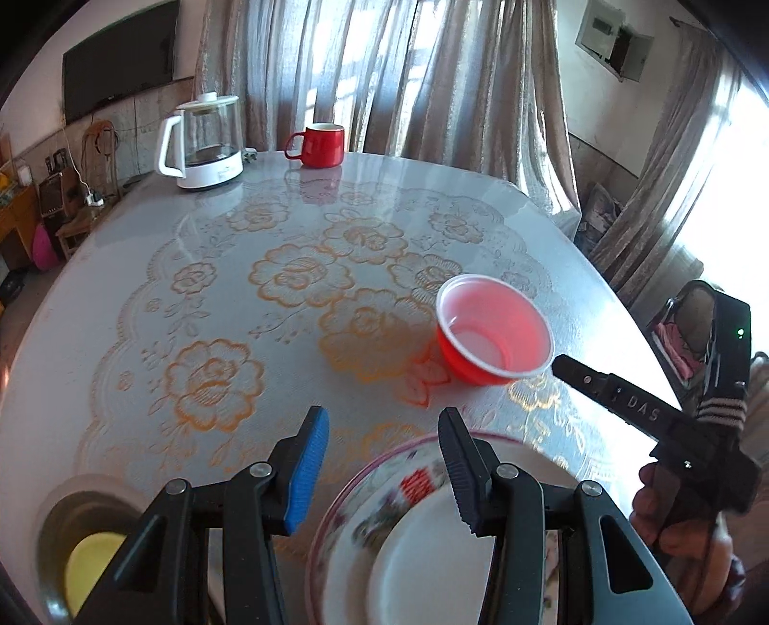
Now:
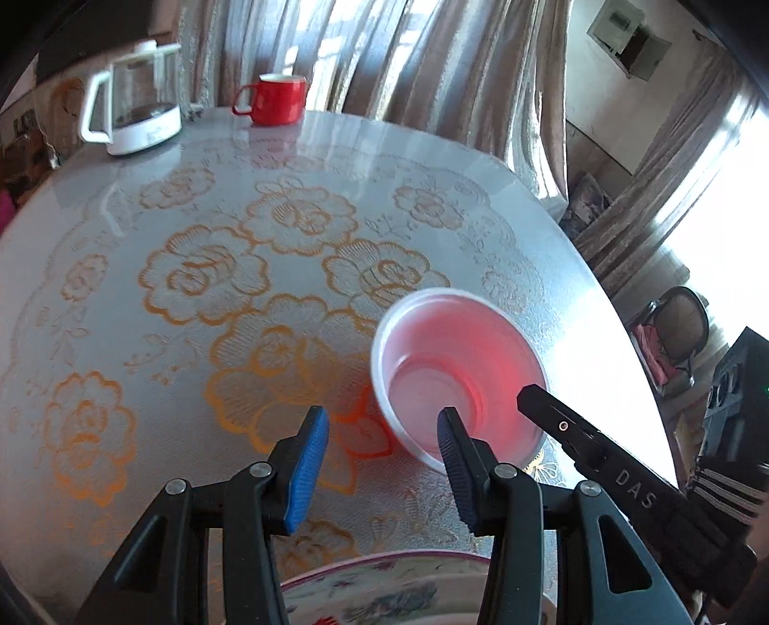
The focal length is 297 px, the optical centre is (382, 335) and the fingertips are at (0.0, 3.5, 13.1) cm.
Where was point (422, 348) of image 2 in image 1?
[463, 317]
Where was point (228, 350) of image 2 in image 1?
[332, 321]
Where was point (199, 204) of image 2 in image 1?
[283, 229]
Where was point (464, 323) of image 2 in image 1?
[491, 299]
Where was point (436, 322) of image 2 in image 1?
[471, 298]
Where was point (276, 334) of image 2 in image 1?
[364, 312]
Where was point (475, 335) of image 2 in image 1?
[500, 307]
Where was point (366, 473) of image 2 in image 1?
[434, 394]
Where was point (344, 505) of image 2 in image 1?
[421, 414]
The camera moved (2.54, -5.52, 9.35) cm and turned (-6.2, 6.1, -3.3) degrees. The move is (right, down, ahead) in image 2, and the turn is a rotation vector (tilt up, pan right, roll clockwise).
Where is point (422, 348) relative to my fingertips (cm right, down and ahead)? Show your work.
In image 1: (463, 317)
Lens distortion: small
Corrected for the turn = (463, 317) rotated by (6.2, -6.1, 3.3) degrees = (432, 289)
Shift in y = 289 − 348 = -59 px
Pixels from centre = 289 − 335 = -46 px
Depth = (focal length × move down − pixels from centre × move ahead) / shift = (297 × (-5.52) − (-46) × 9.35) / (-59) = (-1639.44 − (-430.1)) / (-59) = -1209.34 / (-59) = 20.5 cm
Right of the camera = (x − centre x) × depth / focal length = (422 − 382) × 20.5 / 297 = 2.8 cm
Down from the camera = (y − centre y) × depth / focal length = (348 − 335) × 20.5 / 297 = 0.9 cm
From the fingertips = (right, down, depth) − fingertips = (2.8, 0.9, 20.5) − (0.0, 3.5, 13.1) = (2.8, -2.6, 7.4) cm
Would closing now pinch that exact spot? no
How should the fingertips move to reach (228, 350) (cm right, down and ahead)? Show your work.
In image 1: (332, 321)
Lens distortion: too large to triangulate
Depth ≈ 17.3 cm
Right of the camera ≈ -10.0 cm
Down from the camera ≈ 1.0 cm
From the fingertips = (right, down, depth) − fingertips = (-10.0, 1.0, 17.3) − (0.0, 3.5, 13.1) = (-10.0, -2.5, 4.2) cm
Would closing now pinch that exact spot? no
